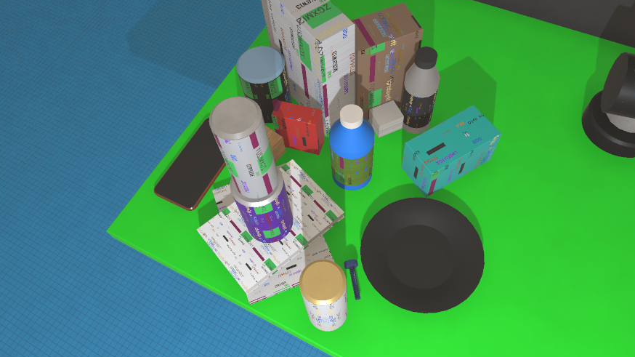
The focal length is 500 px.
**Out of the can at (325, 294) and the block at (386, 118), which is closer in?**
the can

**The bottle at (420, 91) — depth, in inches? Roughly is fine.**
approx. 28 in

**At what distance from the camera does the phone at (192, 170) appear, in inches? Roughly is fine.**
approx. 31 in

